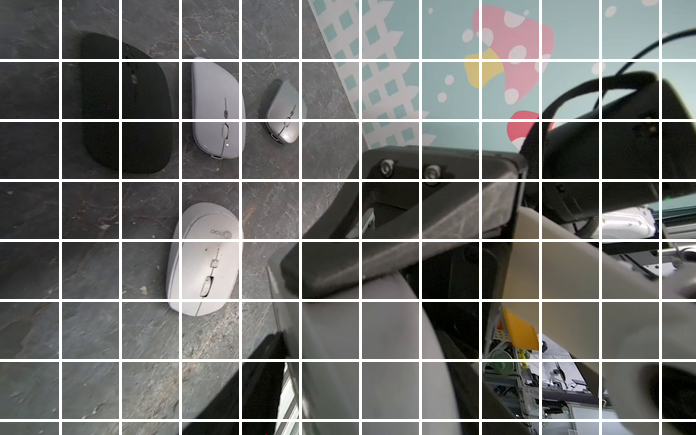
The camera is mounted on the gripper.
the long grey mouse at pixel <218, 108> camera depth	26.6 cm
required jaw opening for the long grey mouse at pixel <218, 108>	5.8 cm
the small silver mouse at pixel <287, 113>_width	5.6 cm
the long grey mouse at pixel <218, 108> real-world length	10.8 cm
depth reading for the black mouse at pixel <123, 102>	19.6 cm
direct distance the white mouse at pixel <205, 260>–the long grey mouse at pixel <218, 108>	15.5 cm
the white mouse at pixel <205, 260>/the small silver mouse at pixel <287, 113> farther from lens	The small silver mouse
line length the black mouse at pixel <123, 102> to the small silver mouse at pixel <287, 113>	19.8 cm
